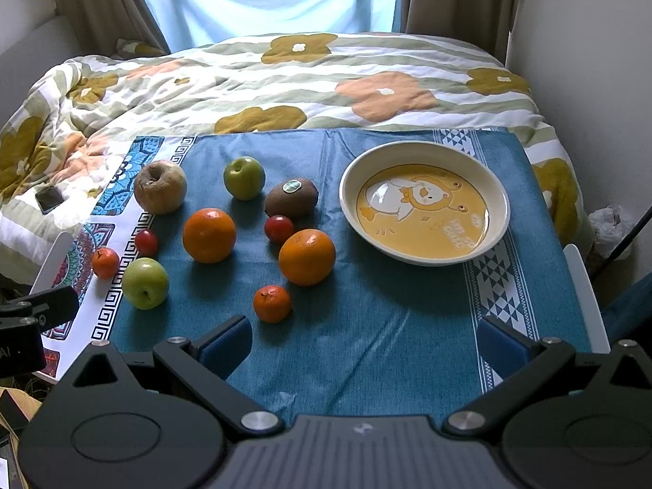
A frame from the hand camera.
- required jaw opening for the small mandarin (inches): 1.5
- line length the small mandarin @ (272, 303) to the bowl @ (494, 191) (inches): 11.6
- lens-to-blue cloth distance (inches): 12.8
